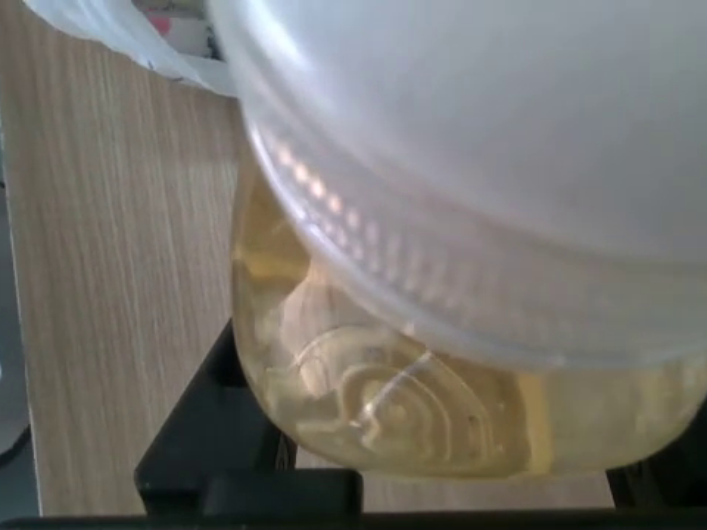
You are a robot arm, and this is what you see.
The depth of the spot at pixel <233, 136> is 375 millimeters.
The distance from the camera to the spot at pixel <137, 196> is 335 millimeters.
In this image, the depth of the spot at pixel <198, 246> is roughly 344 millimeters.
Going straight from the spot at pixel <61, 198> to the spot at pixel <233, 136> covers 124 millimeters.
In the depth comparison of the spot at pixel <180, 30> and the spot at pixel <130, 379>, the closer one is the spot at pixel <130, 379>.
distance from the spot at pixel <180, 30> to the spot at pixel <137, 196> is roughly 129 millimeters
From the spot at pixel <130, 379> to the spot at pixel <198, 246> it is 96 millimeters.
